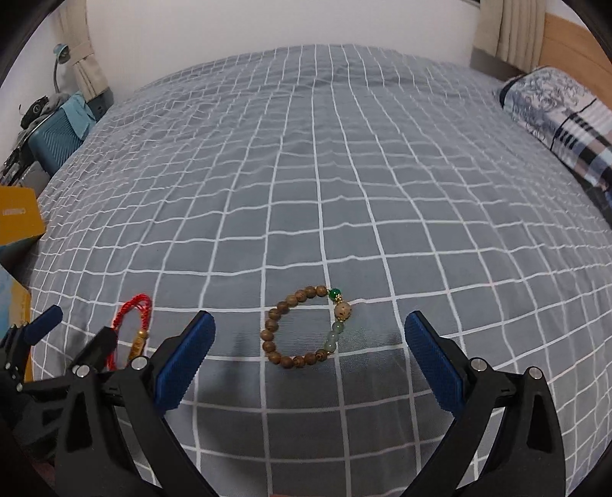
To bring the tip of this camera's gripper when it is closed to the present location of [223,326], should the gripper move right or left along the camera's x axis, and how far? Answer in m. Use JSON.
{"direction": "left", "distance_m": 0.065}

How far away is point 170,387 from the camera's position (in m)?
0.061

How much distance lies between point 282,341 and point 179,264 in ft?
0.387

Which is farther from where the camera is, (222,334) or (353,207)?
(353,207)

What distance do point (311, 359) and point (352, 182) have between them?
0.191 meters

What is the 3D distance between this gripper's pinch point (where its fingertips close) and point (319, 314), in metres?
0.033

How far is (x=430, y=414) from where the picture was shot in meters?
0.112

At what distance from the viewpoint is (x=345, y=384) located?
5.16 inches

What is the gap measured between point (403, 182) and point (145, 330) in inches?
11.89

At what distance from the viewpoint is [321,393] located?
0.129 metres

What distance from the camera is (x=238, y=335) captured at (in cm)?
15.2

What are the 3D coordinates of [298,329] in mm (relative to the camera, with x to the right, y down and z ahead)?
(-9, 55, 154)

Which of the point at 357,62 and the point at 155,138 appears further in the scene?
the point at 357,62

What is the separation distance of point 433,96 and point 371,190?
492 millimetres

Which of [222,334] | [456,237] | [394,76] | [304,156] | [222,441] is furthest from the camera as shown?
[394,76]

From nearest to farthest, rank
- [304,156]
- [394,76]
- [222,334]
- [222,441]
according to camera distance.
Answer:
[222,441], [222,334], [304,156], [394,76]

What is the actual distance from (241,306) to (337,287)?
7.3 centimetres

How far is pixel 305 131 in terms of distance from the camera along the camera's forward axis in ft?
1.150

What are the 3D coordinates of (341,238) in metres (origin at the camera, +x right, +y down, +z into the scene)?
(0.025, -0.009, 0.200)

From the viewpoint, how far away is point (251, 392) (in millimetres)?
129

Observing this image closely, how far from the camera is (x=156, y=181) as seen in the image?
0.960ft

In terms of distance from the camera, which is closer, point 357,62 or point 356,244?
point 356,244

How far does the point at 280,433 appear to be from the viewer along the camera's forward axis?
11.3cm

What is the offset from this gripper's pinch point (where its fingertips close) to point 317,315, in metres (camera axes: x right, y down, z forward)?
(0.002, 0.010, 0.031)

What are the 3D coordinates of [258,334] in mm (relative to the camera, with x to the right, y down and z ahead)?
(-37, 59, 153)

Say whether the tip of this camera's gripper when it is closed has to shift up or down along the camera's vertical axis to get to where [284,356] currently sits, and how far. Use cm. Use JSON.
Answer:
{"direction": "down", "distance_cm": 3.3}

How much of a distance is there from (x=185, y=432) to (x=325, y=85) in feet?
2.317
